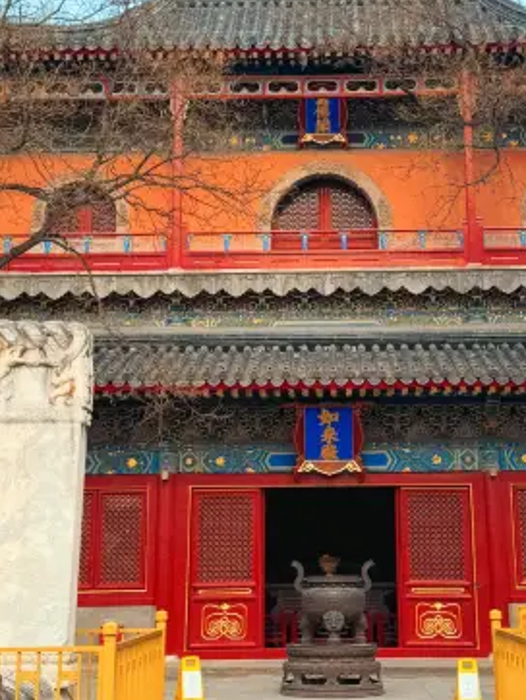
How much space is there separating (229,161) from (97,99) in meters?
2.39

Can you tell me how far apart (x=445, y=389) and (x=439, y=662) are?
368 cm

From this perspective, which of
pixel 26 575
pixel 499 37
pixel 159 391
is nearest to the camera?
pixel 26 575

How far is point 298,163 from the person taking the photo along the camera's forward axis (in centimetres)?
1742

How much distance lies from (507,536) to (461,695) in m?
4.44

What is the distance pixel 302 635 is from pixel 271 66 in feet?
29.9

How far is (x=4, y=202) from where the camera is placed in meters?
17.5

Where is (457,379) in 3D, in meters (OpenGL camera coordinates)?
(2.54, -0.37, -13.71)

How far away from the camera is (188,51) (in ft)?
52.7

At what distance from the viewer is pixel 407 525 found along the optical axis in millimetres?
14825

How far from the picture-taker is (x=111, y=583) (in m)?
14.7

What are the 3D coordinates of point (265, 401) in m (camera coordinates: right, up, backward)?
(0.05, -0.69, -14.74)

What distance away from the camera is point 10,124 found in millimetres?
15322

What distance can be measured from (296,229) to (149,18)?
13.3ft

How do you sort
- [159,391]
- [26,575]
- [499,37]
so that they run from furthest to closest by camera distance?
[499,37] > [159,391] > [26,575]

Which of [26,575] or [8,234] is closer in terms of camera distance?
[26,575]

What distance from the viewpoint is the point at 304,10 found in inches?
800

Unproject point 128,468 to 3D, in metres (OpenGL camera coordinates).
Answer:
(-1.87, -1.64, -15.06)

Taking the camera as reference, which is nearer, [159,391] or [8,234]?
[159,391]

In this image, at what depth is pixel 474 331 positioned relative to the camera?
1574cm

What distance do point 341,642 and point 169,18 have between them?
12515mm

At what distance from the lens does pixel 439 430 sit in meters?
14.9
